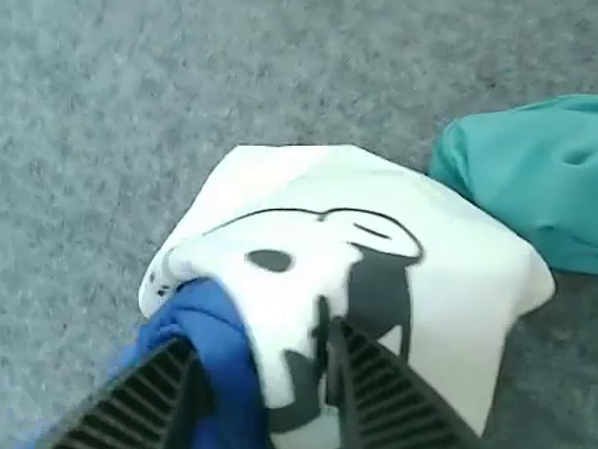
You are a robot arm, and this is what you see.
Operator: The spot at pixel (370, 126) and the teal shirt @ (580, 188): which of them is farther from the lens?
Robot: Farther: the spot at pixel (370, 126)
